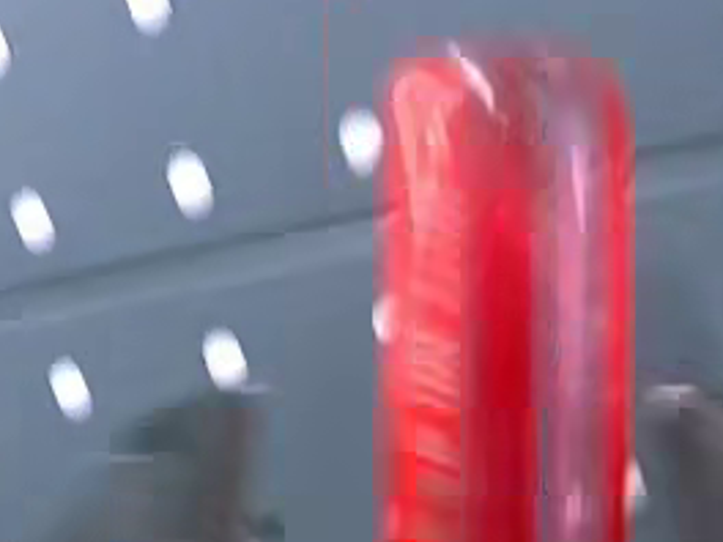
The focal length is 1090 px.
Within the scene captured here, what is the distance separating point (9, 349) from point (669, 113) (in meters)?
0.110

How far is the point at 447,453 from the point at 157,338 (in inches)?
3.13

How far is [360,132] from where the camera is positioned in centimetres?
16.3

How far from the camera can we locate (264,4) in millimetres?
165

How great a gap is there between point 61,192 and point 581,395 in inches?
4.01

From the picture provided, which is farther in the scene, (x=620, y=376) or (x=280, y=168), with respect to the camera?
(x=280, y=168)

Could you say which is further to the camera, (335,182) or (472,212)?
(335,182)

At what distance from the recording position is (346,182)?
164mm

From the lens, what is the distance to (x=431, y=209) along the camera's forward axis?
0.361 feet

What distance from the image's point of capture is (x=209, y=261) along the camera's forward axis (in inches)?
6.69

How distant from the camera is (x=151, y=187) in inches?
6.76

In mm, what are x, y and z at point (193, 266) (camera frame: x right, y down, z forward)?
(-26, 0, 171)

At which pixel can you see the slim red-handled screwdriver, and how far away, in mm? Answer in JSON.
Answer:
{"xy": [502, 505], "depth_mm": 102}

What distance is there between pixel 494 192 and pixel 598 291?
1.4cm

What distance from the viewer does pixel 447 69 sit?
0.365ft

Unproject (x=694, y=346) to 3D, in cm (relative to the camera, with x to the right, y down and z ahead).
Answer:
(4.7, 1.1, 15.2)

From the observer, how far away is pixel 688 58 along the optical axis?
15.0cm
